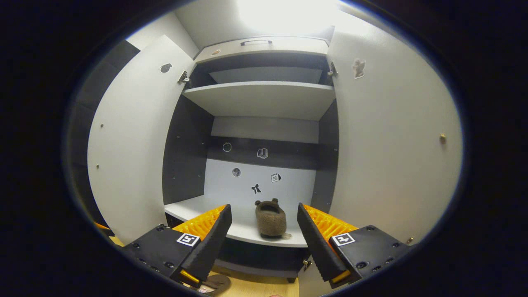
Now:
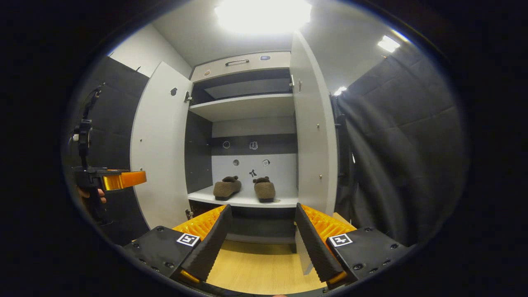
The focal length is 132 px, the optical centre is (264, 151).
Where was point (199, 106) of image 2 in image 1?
[197, 90]
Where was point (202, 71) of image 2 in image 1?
[210, 51]
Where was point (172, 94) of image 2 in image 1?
[163, 70]
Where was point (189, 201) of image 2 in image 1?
[165, 214]
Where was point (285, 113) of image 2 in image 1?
[312, 114]
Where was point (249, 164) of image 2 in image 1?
[253, 176]
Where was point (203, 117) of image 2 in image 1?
[201, 107]
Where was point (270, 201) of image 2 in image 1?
[277, 238]
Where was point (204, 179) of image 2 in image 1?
[193, 187]
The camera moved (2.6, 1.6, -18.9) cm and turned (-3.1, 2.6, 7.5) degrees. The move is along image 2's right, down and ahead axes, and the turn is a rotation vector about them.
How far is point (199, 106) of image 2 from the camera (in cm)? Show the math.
Match in image 1: (197, 90)
Lens distortion: too large to triangulate
Depth by eye ≈ 52.0 cm
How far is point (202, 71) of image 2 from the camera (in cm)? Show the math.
Match in image 1: (210, 51)
Lens distortion: too large to triangulate
Depth by eye ≈ 50.6 cm
